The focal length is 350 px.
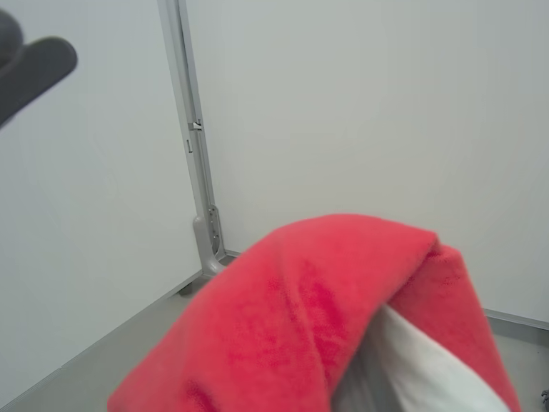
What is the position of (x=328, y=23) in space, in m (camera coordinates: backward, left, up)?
(-0.749, -0.115, 0.391)

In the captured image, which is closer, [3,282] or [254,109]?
[3,282]

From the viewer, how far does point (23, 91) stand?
7.3cm

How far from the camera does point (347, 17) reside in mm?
725

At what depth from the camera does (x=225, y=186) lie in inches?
42.41

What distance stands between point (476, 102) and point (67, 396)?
3.471 feet

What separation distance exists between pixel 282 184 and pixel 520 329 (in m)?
0.68

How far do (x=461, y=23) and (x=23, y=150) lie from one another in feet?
2.70

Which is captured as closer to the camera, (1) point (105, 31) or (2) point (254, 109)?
(1) point (105, 31)

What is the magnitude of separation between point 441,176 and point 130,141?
69.9 cm

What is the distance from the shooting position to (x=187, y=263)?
102.8cm

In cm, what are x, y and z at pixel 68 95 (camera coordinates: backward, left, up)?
(-68.1, 39.4, 21.1)

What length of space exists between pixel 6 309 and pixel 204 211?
555 mm

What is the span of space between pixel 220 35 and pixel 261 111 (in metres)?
0.21

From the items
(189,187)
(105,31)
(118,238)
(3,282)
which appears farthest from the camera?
(189,187)

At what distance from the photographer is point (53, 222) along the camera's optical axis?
0.69 metres

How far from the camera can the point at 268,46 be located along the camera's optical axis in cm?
83.5

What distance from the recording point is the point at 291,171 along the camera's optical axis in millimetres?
934

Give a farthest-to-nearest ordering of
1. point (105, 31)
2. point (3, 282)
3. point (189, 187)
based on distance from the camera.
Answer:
point (189, 187), point (105, 31), point (3, 282)

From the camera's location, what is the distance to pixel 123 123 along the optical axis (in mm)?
793

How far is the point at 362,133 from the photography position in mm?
799

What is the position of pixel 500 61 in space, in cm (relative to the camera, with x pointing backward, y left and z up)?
(-61.7, -41.2, 26.4)
